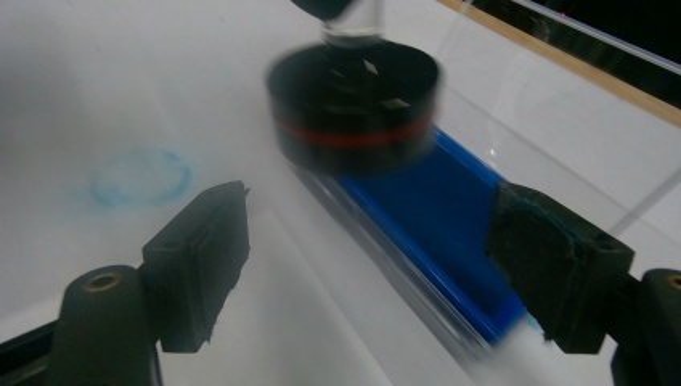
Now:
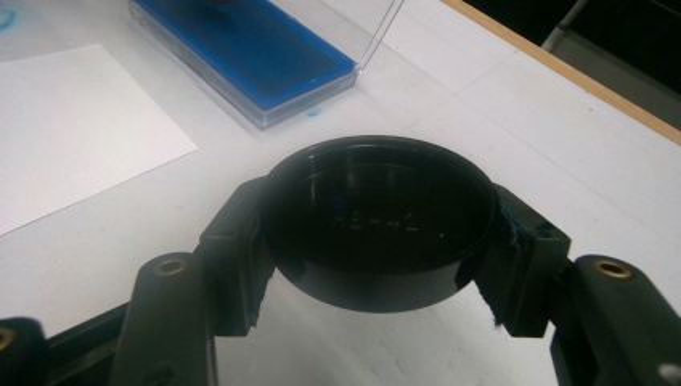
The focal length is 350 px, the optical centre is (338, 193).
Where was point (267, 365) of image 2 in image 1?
out of view
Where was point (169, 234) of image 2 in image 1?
out of view
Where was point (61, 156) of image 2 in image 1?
out of view
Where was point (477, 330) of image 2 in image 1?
out of view
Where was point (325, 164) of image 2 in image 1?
out of view
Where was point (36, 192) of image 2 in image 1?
out of view
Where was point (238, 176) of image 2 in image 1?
out of view
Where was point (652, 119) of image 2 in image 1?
out of view
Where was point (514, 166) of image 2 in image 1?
out of view
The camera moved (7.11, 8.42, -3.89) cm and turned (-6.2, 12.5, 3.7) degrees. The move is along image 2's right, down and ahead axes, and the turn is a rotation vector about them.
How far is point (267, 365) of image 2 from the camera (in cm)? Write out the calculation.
In image 1: out of view, so can't triangulate
Depth ≈ 12.8 cm
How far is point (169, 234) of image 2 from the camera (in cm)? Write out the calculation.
In image 1: out of view, so can't triangulate
Depth ≈ 15.0 cm
